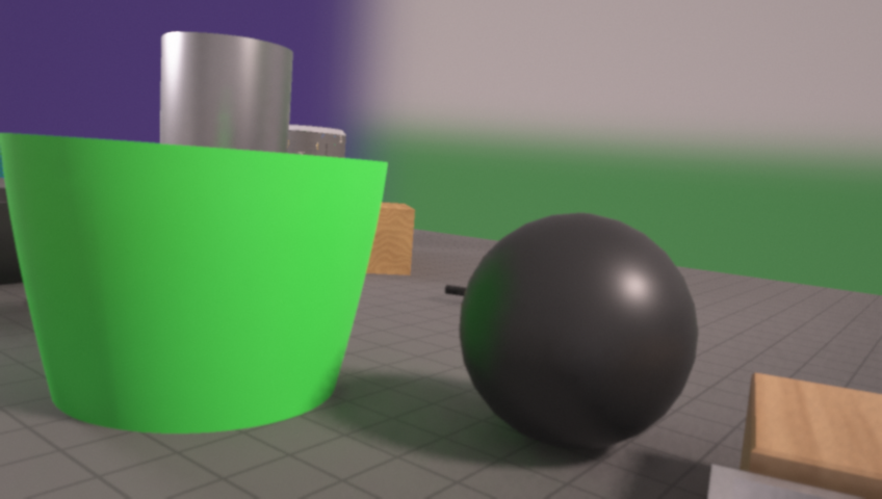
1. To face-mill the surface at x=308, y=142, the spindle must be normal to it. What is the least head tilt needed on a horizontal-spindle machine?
about 0°
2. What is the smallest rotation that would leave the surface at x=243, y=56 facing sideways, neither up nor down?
about 0°
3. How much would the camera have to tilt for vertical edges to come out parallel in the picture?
about 6°
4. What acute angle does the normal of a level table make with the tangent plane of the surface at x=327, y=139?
about 0°
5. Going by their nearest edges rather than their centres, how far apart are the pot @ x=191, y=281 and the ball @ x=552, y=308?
about 1.4 in
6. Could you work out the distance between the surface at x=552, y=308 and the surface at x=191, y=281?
about 3.6 in
